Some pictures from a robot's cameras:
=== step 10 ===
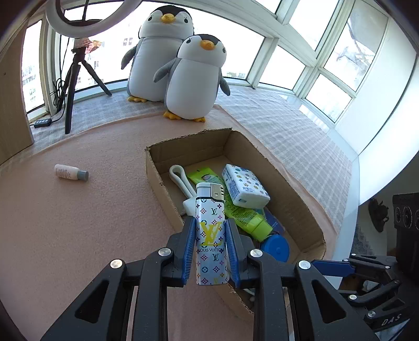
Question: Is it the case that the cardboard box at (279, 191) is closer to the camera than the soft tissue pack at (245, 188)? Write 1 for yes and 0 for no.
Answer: 0

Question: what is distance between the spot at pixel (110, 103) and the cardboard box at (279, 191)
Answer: 18 in.

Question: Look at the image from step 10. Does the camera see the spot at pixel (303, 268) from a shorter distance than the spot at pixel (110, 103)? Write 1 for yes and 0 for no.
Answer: 1

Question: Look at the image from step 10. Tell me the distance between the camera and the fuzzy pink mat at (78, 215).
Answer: 7 in.

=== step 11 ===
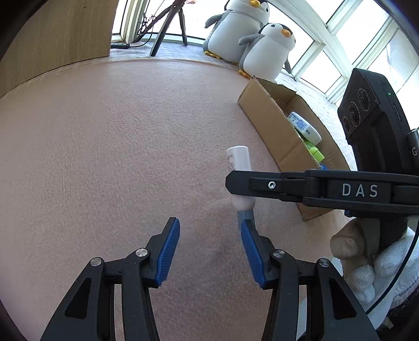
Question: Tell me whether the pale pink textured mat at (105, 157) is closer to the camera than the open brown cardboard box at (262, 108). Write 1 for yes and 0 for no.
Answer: 1

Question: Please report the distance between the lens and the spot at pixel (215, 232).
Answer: 6 in.

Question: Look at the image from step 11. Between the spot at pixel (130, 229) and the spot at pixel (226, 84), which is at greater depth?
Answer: The spot at pixel (226, 84).

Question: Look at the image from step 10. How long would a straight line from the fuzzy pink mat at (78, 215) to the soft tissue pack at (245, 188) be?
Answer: 10 in.

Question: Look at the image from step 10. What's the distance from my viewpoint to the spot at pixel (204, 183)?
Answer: 5 in.

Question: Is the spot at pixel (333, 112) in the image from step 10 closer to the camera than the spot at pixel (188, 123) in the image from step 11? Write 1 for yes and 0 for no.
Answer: 0

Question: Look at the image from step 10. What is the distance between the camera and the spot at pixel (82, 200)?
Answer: 7 in.

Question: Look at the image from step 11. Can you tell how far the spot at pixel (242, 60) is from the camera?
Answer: 15 in.

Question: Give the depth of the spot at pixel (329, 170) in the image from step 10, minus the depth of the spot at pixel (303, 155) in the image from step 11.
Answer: 11 in.

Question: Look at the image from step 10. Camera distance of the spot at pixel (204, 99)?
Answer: 13 in.

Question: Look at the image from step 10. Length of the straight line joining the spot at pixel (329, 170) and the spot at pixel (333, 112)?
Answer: 41 in.

